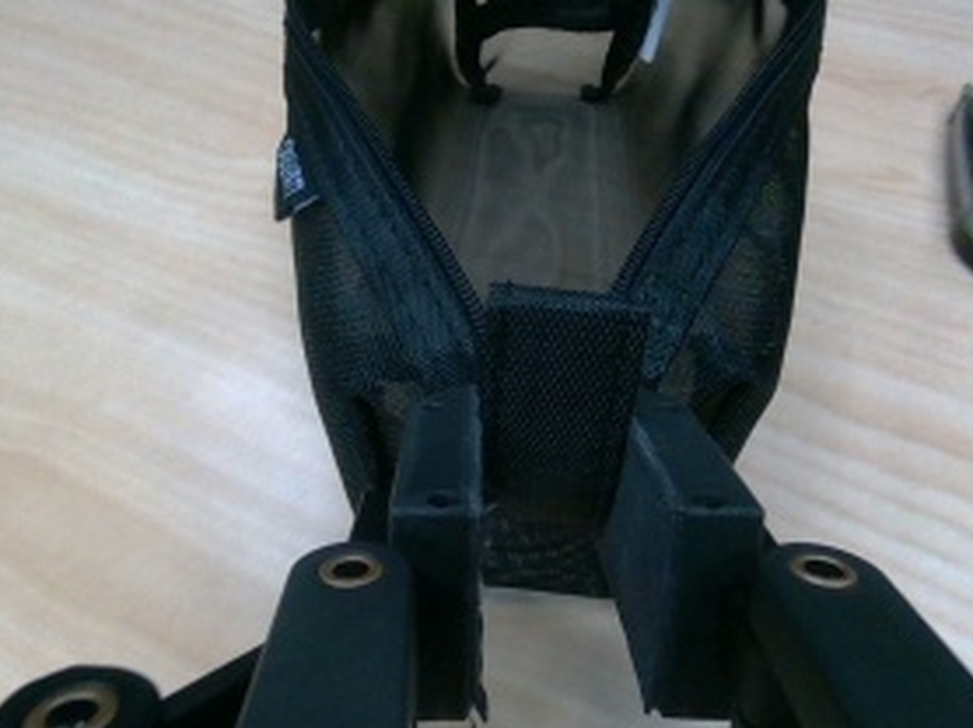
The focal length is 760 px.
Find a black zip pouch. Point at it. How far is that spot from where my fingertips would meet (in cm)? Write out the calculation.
Where the fingertips would meet: pixel (527, 478), depth ≈ 11.2 cm
Black zip pouch: pixel (544, 152), depth ≈ 24.6 cm
Forward = object depth − fingertip depth = 24.6 − 11.2 = 13.4 cm
Right of the fingertips ≈ 1.6 cm
Down from the fingertips ≈ -9.6 cm
Distance = √(forward² + right² + down²) = √(13.4² + 1.6² + (-9.6)²) = 16.6 cm
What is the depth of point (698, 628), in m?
0.078
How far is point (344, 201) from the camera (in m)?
0.107
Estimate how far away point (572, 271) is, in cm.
21.0
